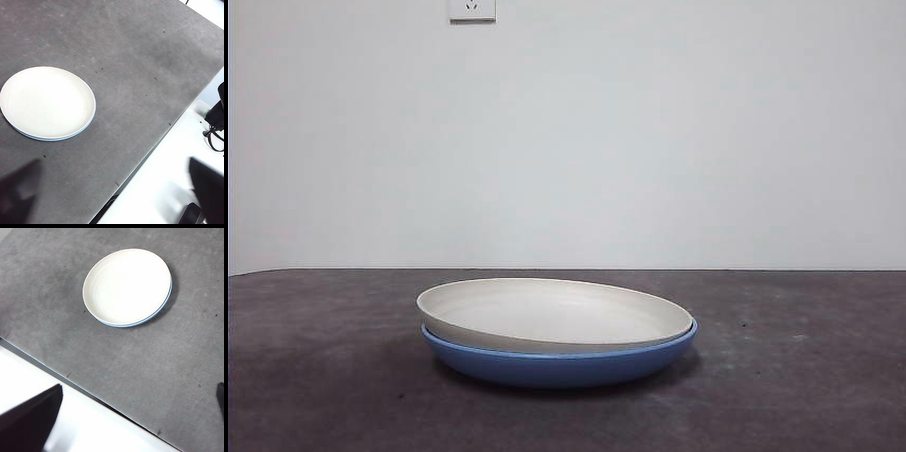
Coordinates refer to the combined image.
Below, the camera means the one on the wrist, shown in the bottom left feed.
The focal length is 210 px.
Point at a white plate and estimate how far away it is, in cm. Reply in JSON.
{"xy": [126, 286], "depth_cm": 50.0}
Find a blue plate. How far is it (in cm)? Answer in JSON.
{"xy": [161, 308], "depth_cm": 44.3}
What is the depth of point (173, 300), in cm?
46.4
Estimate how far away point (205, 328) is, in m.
0.417
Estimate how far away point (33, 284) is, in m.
0.595
